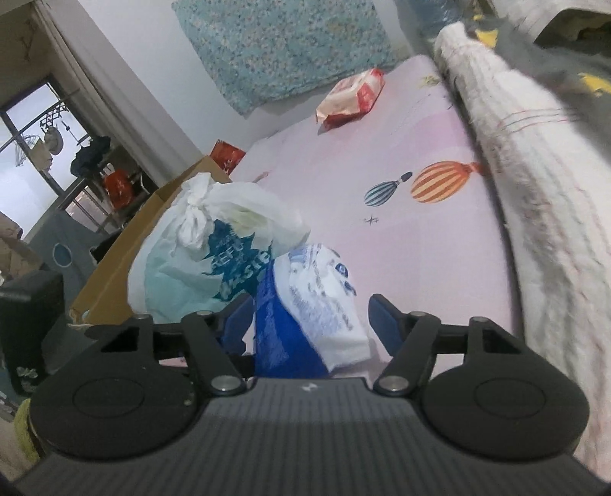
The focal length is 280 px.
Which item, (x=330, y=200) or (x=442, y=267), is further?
(x=330, y=200)

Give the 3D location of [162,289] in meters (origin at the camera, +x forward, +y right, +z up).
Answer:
(0.266, -0.152, -0.053)

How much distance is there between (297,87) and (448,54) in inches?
67.88

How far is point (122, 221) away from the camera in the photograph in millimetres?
2467

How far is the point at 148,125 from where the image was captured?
168.5cm

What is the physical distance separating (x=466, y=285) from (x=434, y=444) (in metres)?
0.17

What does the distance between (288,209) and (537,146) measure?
0.26 meters

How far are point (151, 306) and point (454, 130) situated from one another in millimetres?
425

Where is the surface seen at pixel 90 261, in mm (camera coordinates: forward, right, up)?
(2435, -2369, -250)

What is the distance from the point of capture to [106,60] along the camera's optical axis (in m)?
1.37

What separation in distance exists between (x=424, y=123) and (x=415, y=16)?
1.38 metres

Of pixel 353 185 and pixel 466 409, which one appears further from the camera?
pixel 353 185

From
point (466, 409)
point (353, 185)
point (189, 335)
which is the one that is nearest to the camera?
point (466, 409)

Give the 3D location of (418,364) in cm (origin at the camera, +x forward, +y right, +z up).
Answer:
(6.5, 2.8, -3.3)

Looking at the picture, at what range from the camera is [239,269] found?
266 mm

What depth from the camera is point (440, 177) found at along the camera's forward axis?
0.28 m

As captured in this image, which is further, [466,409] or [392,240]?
[392,240]

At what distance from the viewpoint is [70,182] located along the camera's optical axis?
8.057 ft

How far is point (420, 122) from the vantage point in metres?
0.39

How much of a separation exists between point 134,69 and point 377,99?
1.85 meters

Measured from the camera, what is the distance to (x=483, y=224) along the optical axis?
209 millimetres

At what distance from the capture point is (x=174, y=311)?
0.883 feet

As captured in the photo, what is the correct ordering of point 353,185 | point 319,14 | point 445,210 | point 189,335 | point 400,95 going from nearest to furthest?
point 189,335 → point 445,210 → point 353,185 → point 400,95 → point 319,14
